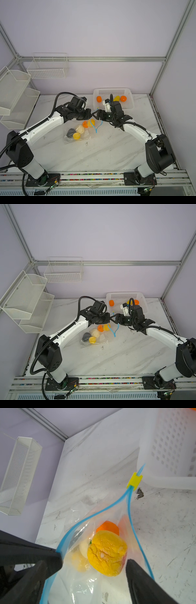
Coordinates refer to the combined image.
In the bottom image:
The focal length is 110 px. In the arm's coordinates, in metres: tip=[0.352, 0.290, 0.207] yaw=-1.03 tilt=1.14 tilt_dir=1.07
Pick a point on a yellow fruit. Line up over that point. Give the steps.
Yellow fruit: at (106, 555)
Going straight down, the gripper lands at: (156, 560)
Error right in the picture ≈ -0.028 m
Error up in the picture ≈ 0.009 m
Picture right, in the arm's axes = (cos(yaw), sin(yaw)) = (cos(-1.03), sin(-1.03)) = (0.515, -0.857)
Picture up, in the arm's axes = (-sin(yaw), cos(yaw)) = (0.857, 0.515)
Move = error right × picture right + error up × picture up = -0.028 × (0.515, -0.857) + 0.009 × (0.857, 0.515) = (-0.007, 0.029) m
Target = tip + move = (0.352, 0.290) + (-0.007, 0.029) = (0.345, 0.319) m
Distance to move = √((-0.007)² + 0.029²) = 0.030 m
Already lined up (within 0.02 m)? 0.030 ≥ 0.02, so no
